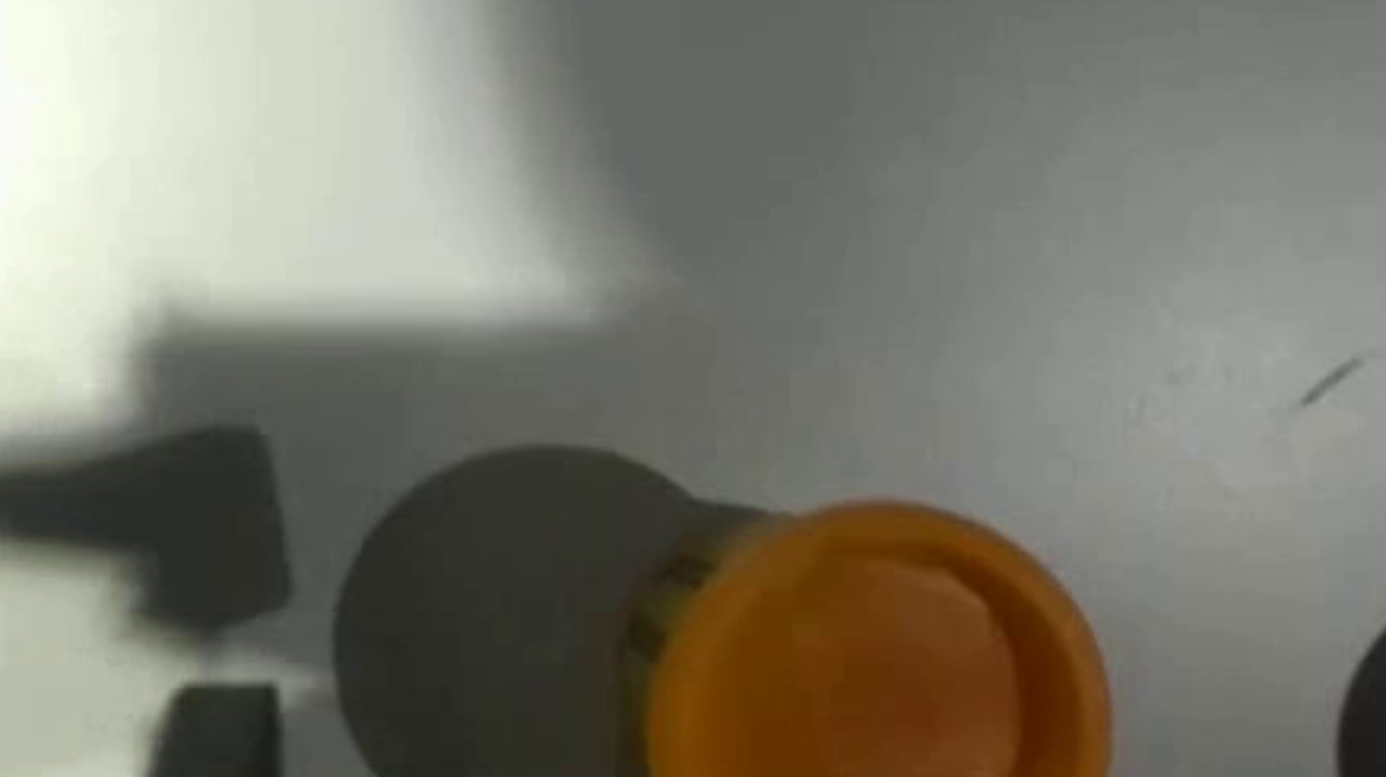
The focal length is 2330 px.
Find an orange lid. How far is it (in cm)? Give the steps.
Pixel: (880, 692)
Opposite edges: (645, 735), (1108, 735)
Span in the image = 1108 - 645 = 463 px
Actual span ≈ 5.0 cm
Distance = focal length · actual span / span in the image = 2330 · 5.0 / 463 = 25.2 cm
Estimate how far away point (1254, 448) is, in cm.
30.9
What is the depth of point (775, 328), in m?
0.298
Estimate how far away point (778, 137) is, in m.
0.295
